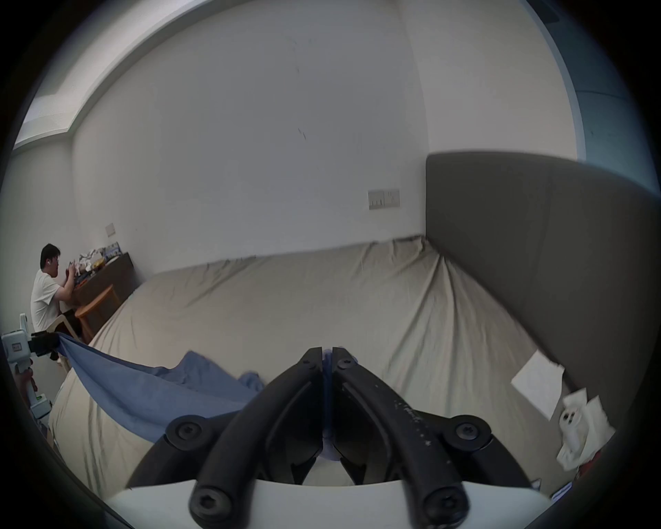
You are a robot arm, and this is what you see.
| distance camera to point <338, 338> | 522 mm |
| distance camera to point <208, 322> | 621 mm |
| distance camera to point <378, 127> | 829 mm |
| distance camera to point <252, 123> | 786 mm |
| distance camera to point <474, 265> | 632 mm |
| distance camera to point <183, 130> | 738 mm |
